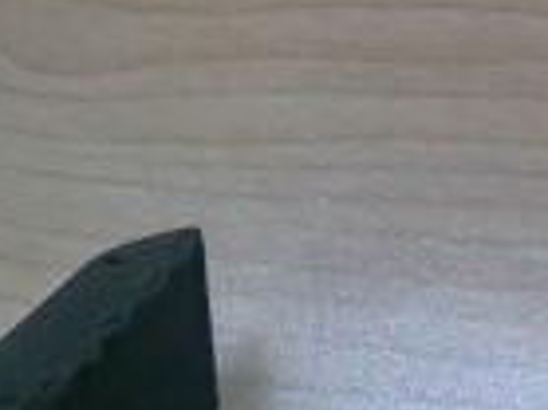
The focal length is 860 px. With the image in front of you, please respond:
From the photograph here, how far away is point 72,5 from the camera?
0.148 m

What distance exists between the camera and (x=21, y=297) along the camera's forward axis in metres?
0.122

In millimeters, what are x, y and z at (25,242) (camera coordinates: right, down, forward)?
(-32, 5, 126)

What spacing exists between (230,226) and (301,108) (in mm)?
21

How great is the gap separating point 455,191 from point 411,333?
22 mm

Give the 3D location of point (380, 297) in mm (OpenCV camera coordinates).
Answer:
(14, 12, 111)

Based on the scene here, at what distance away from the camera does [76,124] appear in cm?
13.5

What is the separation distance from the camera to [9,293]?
0.123 meters

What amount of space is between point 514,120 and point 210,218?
4.5 cm

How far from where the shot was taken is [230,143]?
0.128m

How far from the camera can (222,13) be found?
14.1cm

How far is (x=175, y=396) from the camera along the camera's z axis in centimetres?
8.4

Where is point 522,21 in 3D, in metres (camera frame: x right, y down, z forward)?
(0.038, -0.029, 0.129)

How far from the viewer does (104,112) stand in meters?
0.135

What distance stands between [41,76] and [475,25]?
66 mm

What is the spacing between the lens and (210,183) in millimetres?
125

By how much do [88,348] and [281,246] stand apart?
49mm
